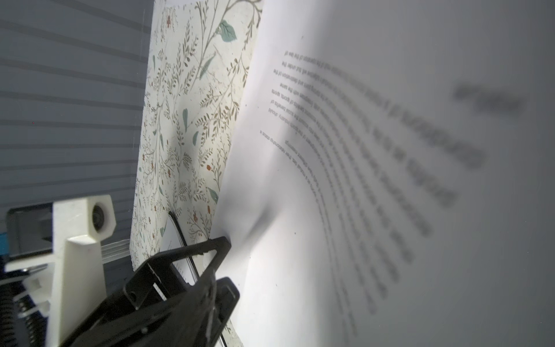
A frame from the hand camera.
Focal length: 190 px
Query: Estimate how far from the lens the surface at (247, 327) is. Reply in plain English.
Result: It's 205 millimetres away.
Query: Tell me which of the surface at (249, 264) and the surface at (470, 114) sits nearer to the lens. Reply in plain English.
Result: The surface at (470, 114), it seems.
Query: Is the surface at (249, 243) in front of the surface at (482, 273), as seen from the camera?
Result: no
Query: Tell me how far into the scene the surface at (395, 222) sits, measured from the camera. Reply in plain English.
Result: Estimated at 98 millimetres.
Query: how far the surface at (395, 222) from the surface at (470, 114)
Reply in plain English.
Result: The distance is about 53 millimetres.
Query: Give me the range from the camera to the surface at (256, 138). Reply in plain English.
Result: I'd estimate 169 millimetres.
